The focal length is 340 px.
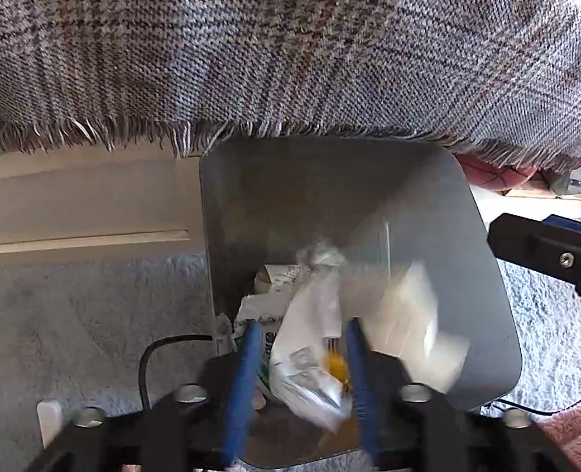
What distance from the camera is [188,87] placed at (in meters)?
0.157

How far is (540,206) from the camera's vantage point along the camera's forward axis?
0.505 meters

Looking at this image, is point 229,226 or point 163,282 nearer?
point 229,226

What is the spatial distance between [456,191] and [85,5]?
0.820ft

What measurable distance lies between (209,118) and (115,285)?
0.279 meters

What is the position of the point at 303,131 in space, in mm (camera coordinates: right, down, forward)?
(8, -65, 206)

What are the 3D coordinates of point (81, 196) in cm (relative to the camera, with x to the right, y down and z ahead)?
(-20.3, -3.9, 28.8)

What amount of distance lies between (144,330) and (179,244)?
0.355ft

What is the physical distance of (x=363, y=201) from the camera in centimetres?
20.6

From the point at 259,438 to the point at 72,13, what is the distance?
0.209m

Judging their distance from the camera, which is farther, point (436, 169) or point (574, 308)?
point (574, 308)

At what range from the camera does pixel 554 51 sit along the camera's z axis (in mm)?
145

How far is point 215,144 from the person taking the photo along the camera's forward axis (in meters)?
0.202

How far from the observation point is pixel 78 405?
1.008ft

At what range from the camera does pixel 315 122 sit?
0.199 m

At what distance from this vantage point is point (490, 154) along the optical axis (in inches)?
10.02

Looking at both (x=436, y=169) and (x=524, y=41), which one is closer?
(x=524, y=41)

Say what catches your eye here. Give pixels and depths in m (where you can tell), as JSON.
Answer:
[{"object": "grey trash bin", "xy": [416, 184], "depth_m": 0.221}, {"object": "grey plaid cloth", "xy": [248, 23], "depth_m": 0.130}, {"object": "crumpled white paper", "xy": [310, 330]}]
